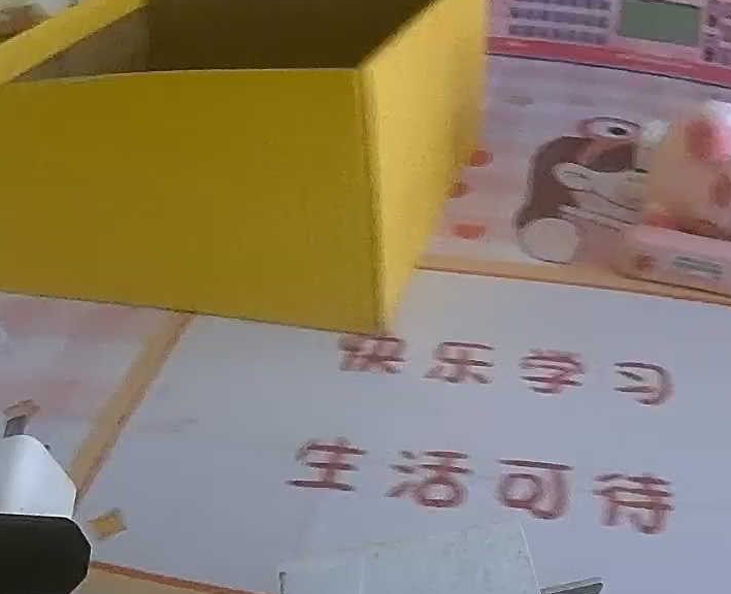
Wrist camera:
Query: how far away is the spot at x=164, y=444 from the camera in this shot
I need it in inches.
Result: ~11.2 inches
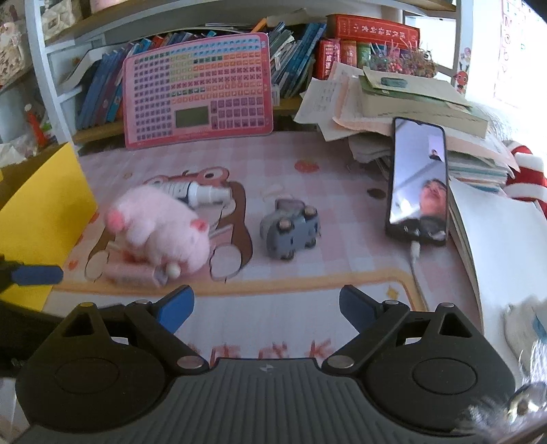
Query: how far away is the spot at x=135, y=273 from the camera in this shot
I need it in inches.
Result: ~8.6 inches
